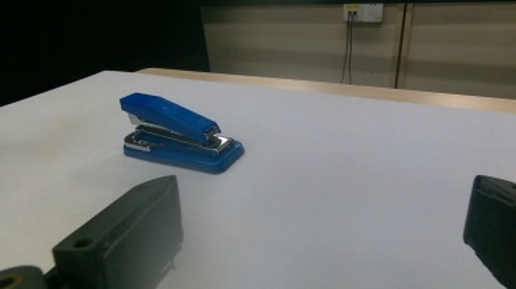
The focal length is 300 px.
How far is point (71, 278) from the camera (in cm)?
5.7
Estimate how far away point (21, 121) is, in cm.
42.7
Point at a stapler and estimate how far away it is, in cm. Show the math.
Position in the image: (174, 138)
Opposite edges: (174, 164), (185, 108)
Span in the image = √((185 − 174)² + (164 − 108)²) = 57 px
Actual span ≈ 5.7 cm
Distance = focal length × actual span ÷ span in the image = 300 × 5.7 ÷ 57 = 30.0 cm
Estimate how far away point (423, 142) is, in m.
0.31
